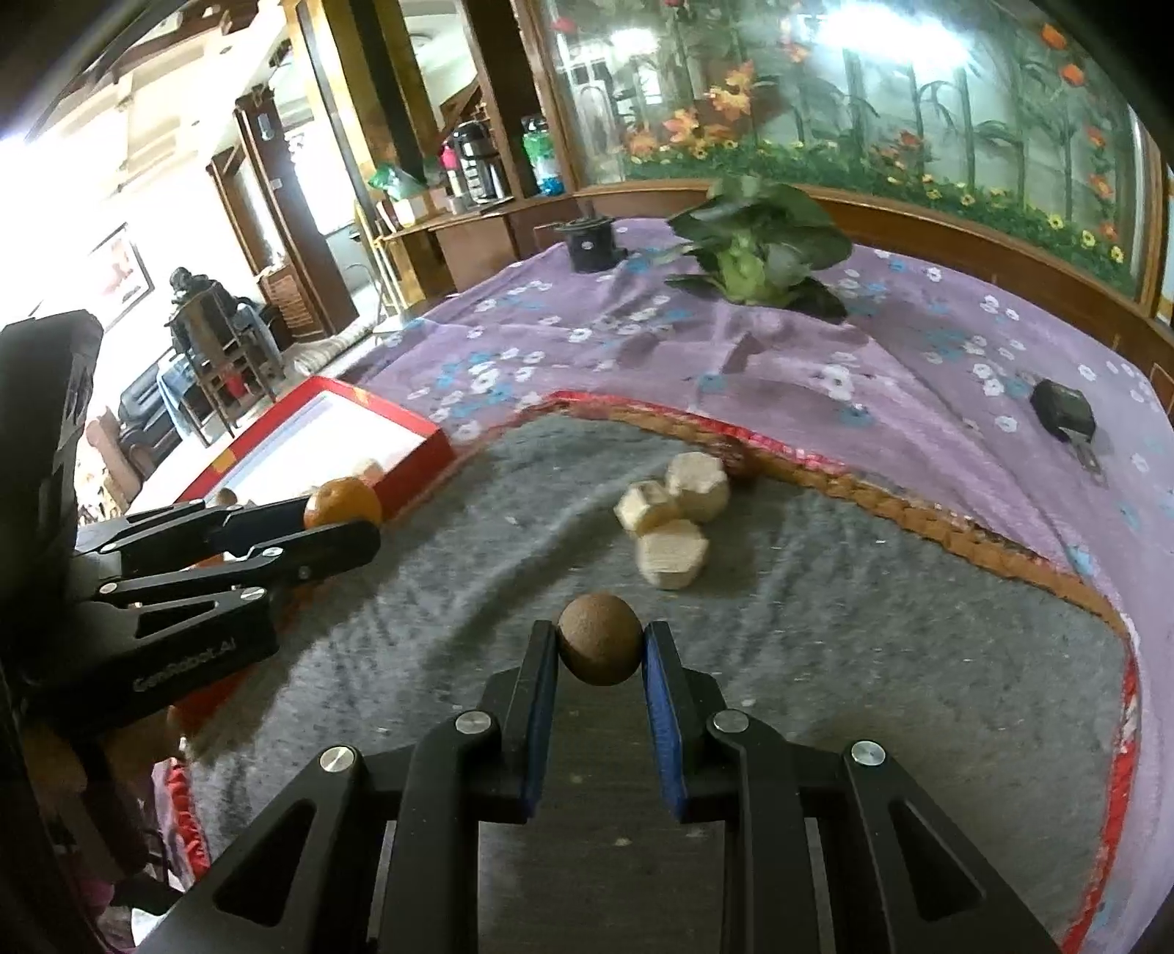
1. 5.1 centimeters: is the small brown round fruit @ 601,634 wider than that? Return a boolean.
false
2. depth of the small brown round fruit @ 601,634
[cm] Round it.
11
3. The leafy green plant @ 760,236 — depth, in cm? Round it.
29
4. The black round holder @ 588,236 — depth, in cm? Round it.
45
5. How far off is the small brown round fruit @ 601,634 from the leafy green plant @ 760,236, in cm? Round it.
33
